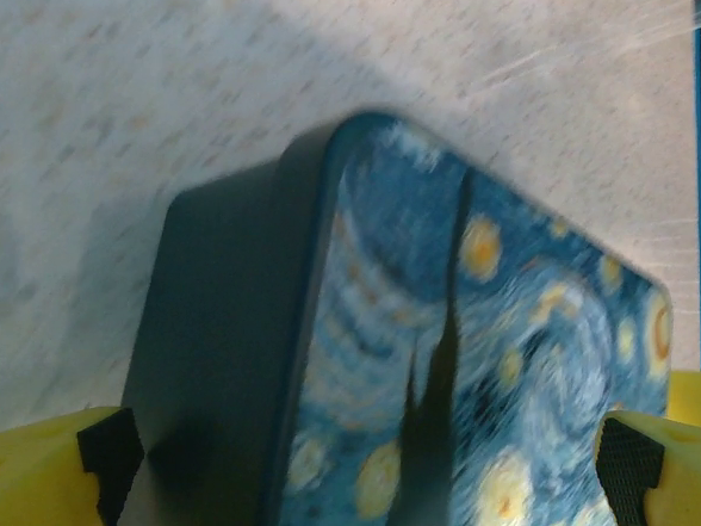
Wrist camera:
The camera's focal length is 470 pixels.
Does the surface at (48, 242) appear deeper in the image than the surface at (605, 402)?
no
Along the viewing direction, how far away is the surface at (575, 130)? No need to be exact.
~297 mm
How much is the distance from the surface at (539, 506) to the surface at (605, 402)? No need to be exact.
~40 mm
